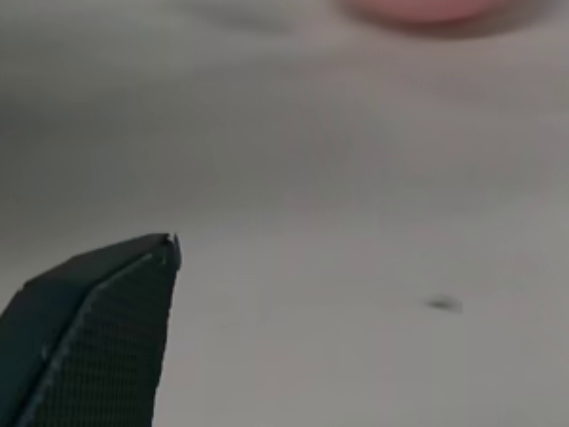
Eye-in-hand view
Can you measure the spot at x=29, y=397 to the spot at x=109, y=418 (cm)? Tell me briefly.

roughly 1.5 centimetres

Depth reading at the spot at x=514, y=40 (cm)? Tell me briefly.

34.0 centimetres from the camera.

I need to know: is the spot at x=459, y=308 over 38 centimetres from the camera? Yes or no?

No.

How far off is the spot at x=14, y=353 from whoever took this picture (cm)? Tell me briefly.

Somewhere near 7.1 centimetres.

How far does the spot at x=181, y=23 lie from the point of view of this shot (cm)? Tell me briefly.

Maybe 34.9 centimetres.

What's the z-distance of the spot at x=21, y=397 from the camera (cm)? Answer in a sentence.

The depth is 6.6 centimetres.

Would you say the spot at x=29, y=397 sits under 3 centimetres away from the camera? Yes or no?

No.

